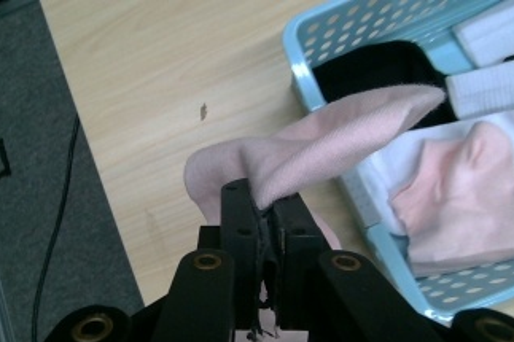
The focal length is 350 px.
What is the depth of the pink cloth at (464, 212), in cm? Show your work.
Real span ≈ 9.4 cm
Opposite edges: (440, 141), (482, 263)
Span in the image = √((482 - 440)² + (263 - 141)²) = 129 px
Depth = focal length · real span / span in the image = 350 · 9.4 / 129 = 25.5 cm
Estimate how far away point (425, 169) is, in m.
0.265
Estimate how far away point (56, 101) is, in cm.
103.1
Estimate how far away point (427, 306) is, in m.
0.198
